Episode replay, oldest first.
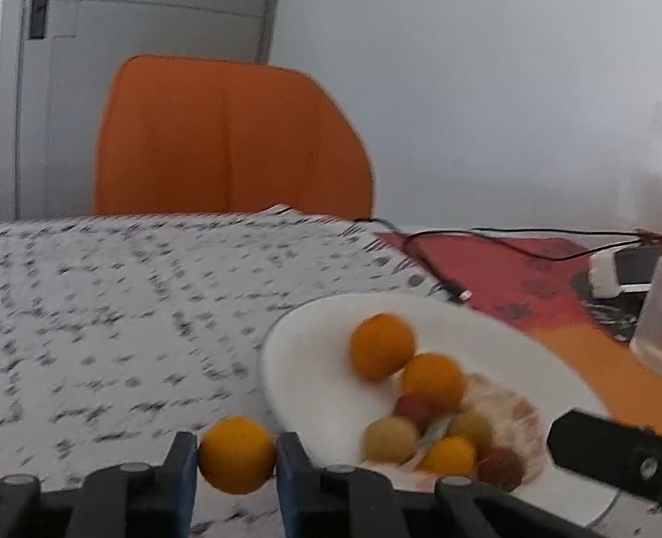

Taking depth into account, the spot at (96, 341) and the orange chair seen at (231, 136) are 57.9 cm apart.
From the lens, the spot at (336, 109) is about 88.1 cm away.
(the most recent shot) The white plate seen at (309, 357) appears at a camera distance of 28.5 cm.
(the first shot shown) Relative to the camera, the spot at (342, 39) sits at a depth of 137.8 cm.
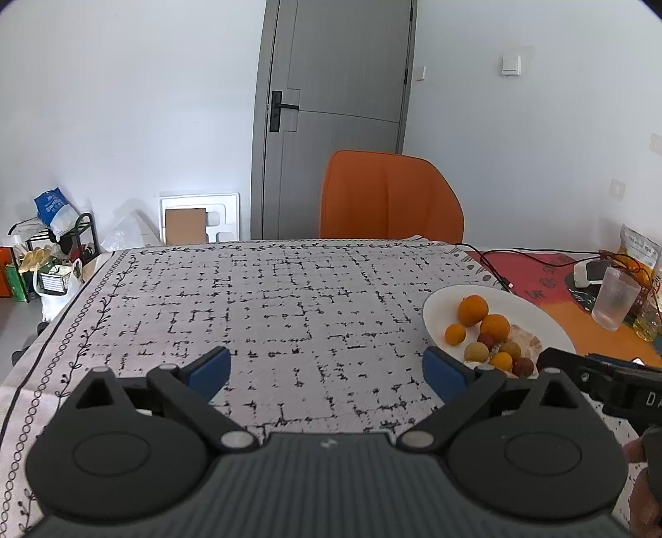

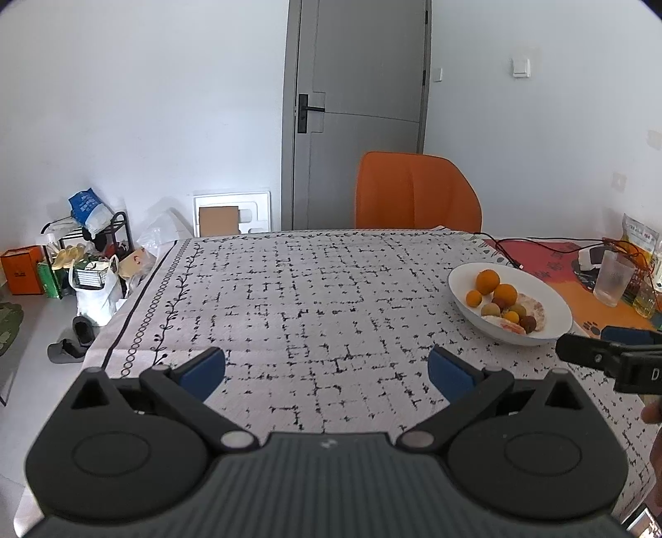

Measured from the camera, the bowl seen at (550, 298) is 39.4 cm away.
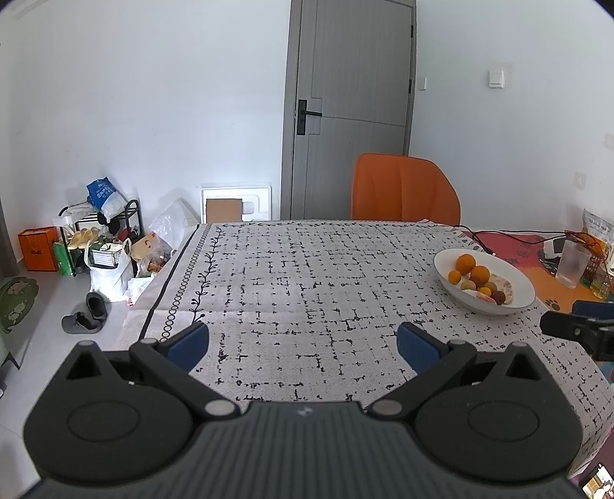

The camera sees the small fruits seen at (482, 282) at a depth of 42.9 cm.
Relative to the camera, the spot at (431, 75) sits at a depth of 140.5 cm.
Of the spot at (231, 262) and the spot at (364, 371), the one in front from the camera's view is the spot at (364, 371).
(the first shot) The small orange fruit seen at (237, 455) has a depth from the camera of 12.4 cm.
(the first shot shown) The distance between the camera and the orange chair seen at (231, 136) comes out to 80.6 cm.
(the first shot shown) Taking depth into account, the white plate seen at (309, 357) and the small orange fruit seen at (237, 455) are 16.1 cm apart.
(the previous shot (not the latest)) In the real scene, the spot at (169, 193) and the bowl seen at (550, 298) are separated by 185.8 cm, point to point.
